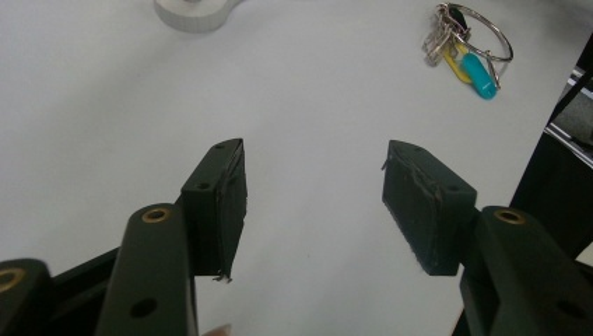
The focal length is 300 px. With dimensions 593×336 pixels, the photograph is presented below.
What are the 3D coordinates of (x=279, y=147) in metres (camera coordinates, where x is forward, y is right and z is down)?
(0.216, -0.013, -0.015)

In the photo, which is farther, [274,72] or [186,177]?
[274,72]

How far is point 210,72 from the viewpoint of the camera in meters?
0.228

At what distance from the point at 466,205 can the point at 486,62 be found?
28.3 cm

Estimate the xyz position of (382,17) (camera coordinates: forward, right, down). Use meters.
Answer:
(0.291, 0.083, -0.145)

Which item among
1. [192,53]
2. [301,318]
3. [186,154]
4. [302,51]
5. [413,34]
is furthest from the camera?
[413,34]

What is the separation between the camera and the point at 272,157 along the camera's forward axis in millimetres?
212

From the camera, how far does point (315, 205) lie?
0.676ft

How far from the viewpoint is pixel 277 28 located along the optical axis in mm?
258

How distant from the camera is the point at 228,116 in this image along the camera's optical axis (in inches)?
8.56

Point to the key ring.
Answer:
[480,73]

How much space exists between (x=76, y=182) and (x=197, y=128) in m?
0.079

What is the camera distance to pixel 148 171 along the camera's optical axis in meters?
0.191

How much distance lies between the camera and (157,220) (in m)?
0.073

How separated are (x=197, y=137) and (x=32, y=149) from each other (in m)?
0.096

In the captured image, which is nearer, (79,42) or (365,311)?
(365,311)

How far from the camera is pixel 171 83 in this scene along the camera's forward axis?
0.715 feet

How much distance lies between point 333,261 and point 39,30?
25.8cm
